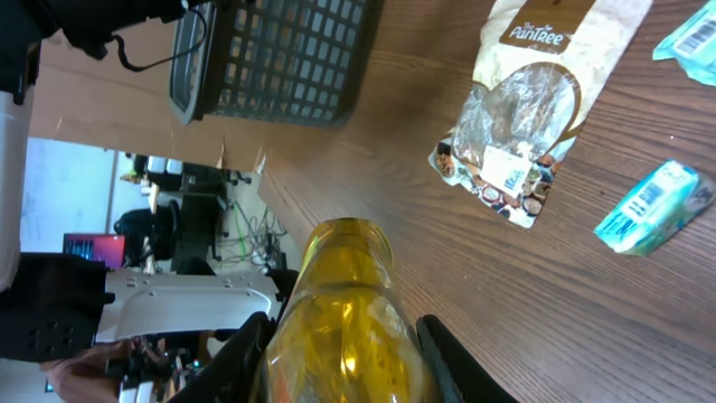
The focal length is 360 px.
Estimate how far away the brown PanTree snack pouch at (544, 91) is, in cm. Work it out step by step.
True size ≈ 12.7 cm
Edges: (478, 55), (587, 114)
Apparent size = √((587 - 478)² + (114 - 55)²) = 124 px
Distance = focal length × true size / apparent size = 360 × 12.7 / 124 = 36.9 cm
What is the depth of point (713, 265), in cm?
26.7
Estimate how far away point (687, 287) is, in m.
0.277
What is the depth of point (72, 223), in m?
3.484
